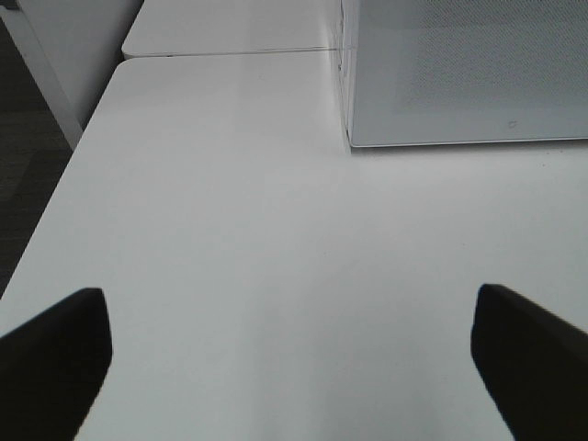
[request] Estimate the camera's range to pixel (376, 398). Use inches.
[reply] Approx. 14 inches
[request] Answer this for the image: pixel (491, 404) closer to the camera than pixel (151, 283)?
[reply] Yes
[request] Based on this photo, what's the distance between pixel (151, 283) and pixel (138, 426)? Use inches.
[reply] Approx. 5 inches
